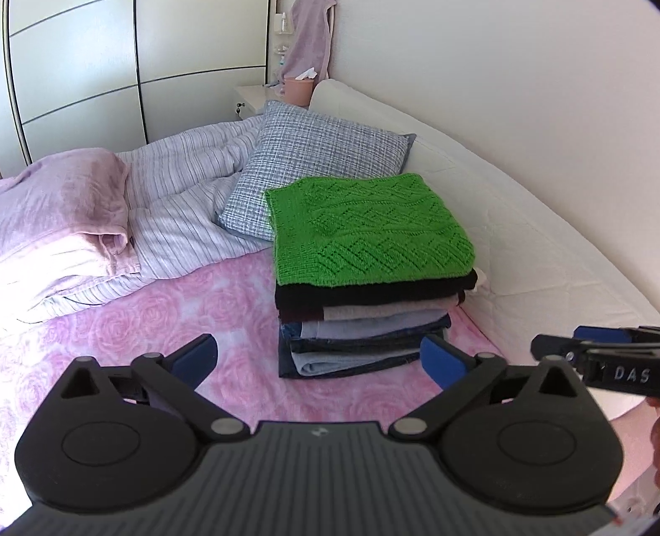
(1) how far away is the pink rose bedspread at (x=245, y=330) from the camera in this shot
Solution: About 59.3 cm.
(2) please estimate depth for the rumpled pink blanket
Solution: It's about 45.9 cm away.
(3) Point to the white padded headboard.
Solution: (x=538, y=247)
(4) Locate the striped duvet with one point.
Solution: (x=182, y=196)
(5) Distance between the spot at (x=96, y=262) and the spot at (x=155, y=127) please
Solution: Straight line: 162.6 cm.
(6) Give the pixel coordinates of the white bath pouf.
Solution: I'd need a view that shows the white bath pouf, and this one doesn't.
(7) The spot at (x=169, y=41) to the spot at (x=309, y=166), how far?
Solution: It comes to 164.2 cm.
